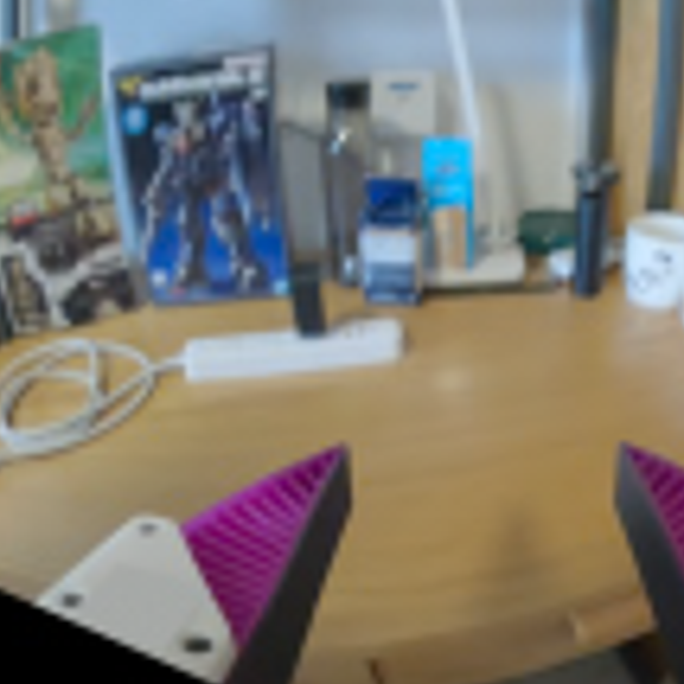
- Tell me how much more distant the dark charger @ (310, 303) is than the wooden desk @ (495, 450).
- 10.7 cm
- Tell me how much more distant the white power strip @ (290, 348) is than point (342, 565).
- 19.0 cm
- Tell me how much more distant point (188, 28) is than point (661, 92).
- 13.9 cm
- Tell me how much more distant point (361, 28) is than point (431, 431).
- 21.5 cm
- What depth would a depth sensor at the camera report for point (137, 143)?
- 58.4 cm
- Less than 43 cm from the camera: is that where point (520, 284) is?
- no
